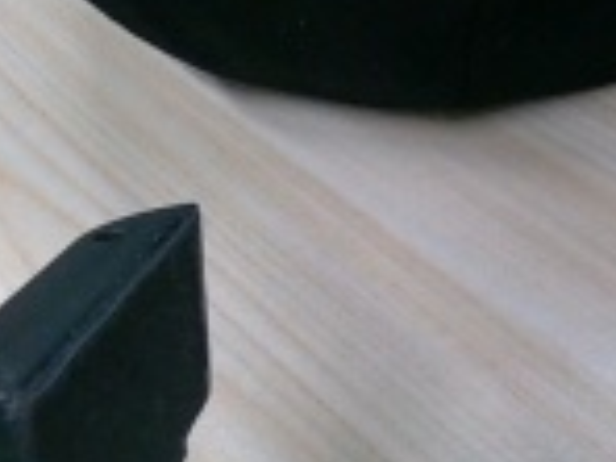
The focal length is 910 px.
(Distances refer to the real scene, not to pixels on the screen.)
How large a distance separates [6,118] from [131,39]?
0.096ft

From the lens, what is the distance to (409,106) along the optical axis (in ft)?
0.521

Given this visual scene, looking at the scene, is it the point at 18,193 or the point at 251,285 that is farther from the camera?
the point at 18,193

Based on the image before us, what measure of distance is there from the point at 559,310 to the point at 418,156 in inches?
1.54

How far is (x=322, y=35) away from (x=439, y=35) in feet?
0.064

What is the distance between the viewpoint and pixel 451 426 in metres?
0.127

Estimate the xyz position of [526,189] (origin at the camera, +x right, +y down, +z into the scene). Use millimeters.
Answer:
(36, -7, 145)

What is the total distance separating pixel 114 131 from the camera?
0.595 feet

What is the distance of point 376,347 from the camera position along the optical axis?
137 millimetres

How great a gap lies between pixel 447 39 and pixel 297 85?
0.035m

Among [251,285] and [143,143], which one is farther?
[143,143]

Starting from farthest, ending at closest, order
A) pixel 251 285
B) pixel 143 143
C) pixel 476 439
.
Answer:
pixel 143 143
pixel 251 285
pixel 476 439

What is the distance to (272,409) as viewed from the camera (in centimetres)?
13.7

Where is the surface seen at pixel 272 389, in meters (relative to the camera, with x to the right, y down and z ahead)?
(-0.005, 0.023, 0.139)

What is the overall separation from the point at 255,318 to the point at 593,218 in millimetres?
55

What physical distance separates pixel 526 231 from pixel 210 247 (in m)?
0.053

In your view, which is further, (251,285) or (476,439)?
(251,285)

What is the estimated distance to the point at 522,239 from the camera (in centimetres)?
14.0

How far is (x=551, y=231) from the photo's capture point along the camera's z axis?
0.139 m

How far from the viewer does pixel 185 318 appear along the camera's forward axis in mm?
91

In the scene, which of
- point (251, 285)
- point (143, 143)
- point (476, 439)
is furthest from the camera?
point (143, 143)

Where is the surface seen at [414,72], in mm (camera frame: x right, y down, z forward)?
(18, -26, 150)

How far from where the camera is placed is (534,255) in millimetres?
138
